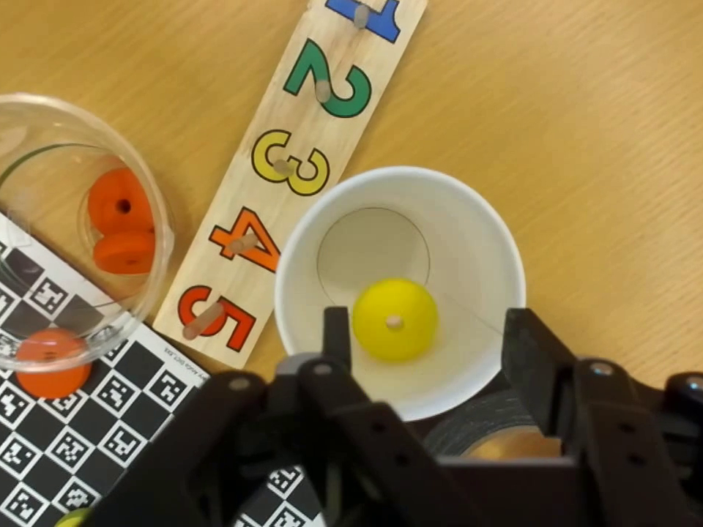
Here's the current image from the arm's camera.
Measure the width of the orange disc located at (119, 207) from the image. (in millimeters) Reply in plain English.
Roughly 30 millimeters.
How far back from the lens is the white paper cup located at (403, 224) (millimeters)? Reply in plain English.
Roughly 283 millimeters from the viewpoint.
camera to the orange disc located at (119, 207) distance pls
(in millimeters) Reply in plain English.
It's about 269 millimeters away.
